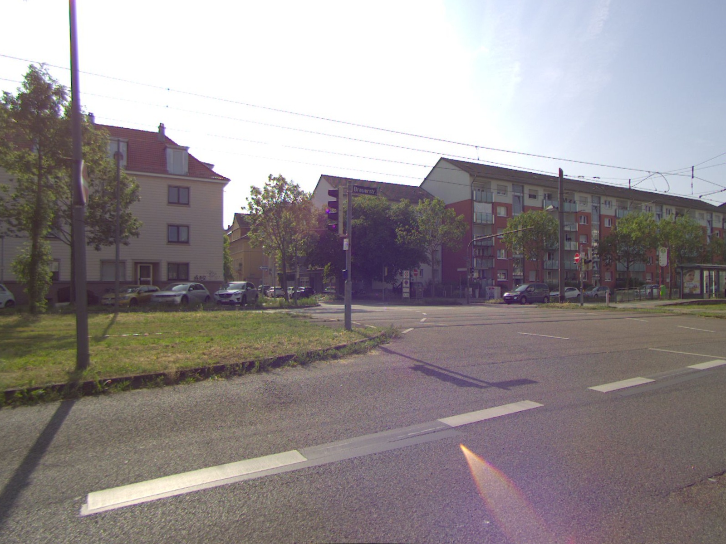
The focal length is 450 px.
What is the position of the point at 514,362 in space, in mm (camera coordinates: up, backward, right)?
(-1502, -7699, 2624)

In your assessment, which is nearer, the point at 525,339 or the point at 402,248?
the point at 525,339

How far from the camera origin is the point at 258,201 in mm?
28751

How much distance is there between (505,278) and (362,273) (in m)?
20.6

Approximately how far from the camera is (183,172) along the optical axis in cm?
3640

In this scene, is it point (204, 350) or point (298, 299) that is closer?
point (204, 350)

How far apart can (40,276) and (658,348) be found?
18.3m

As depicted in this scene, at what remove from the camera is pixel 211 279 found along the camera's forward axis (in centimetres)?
3775

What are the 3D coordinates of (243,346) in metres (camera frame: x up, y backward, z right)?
(-1.27, -7.98, -2.13)

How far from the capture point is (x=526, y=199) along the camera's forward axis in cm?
5943

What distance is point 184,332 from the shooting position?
33.9 feet

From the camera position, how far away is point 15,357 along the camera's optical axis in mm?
6607

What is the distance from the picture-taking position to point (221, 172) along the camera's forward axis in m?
38.2

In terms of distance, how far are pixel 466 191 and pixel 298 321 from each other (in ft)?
148

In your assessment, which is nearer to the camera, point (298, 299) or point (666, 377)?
point (666, 377)

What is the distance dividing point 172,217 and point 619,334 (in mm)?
33784

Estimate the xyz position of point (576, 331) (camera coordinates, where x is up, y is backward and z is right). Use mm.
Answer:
(-1532, -11967, 5738)

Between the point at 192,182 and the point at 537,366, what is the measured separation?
3533 centimetres

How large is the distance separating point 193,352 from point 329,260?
37580 mm

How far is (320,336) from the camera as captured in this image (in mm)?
9088

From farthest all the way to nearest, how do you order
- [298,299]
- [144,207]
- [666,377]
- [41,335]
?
[144,207] > [298,299] > [41,335] > [666,377]

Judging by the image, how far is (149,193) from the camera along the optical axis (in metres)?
35.7

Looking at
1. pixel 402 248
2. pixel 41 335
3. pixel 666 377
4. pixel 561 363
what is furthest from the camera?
pixel 402 248
